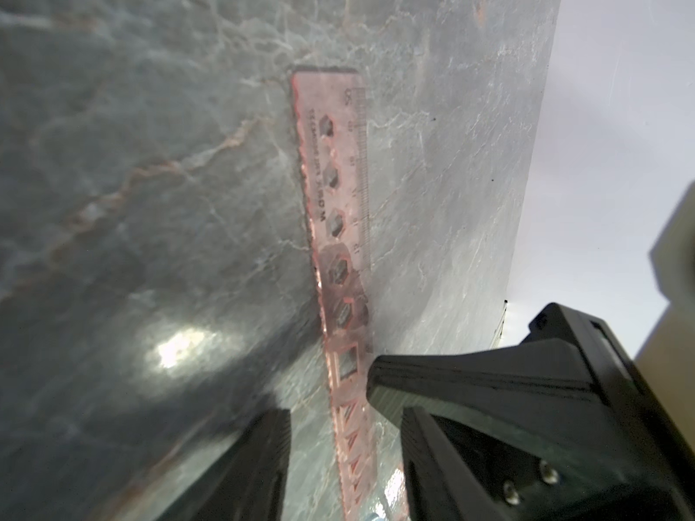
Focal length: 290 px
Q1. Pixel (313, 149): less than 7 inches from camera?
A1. Yes.

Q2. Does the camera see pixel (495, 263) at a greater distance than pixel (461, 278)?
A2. Yes.

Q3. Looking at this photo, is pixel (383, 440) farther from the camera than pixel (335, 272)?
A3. Yes.

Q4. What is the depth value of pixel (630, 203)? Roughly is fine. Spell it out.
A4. Sixteen inches.

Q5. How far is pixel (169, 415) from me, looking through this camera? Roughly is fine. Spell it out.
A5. Three inches.

